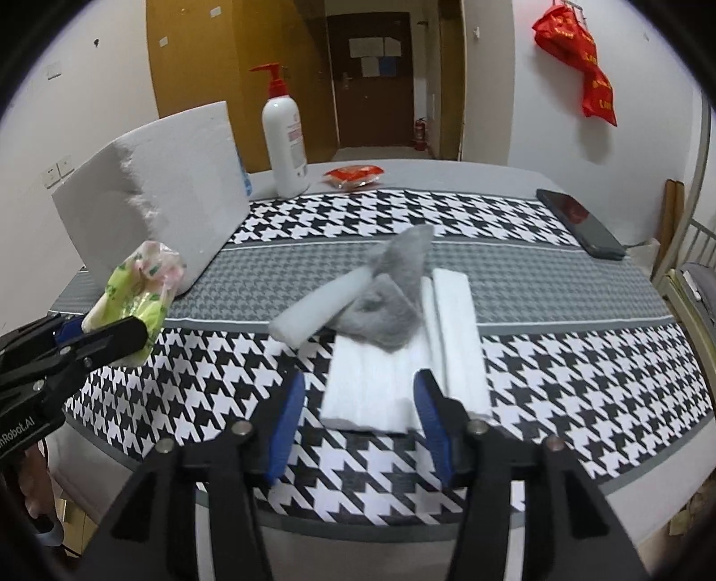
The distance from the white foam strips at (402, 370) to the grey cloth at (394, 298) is 4 centimeters.
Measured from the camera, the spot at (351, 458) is 12 centimeters away.
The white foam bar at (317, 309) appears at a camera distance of 16 centimeters.
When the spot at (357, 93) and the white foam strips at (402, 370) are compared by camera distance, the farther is the spot at (357, 93).
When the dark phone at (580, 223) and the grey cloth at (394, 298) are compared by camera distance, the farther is the dark phone.
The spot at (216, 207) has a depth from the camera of 26 centimeters.
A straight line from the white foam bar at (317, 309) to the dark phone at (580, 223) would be 34 centimeters long.
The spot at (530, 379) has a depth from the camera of 14 centimeters.
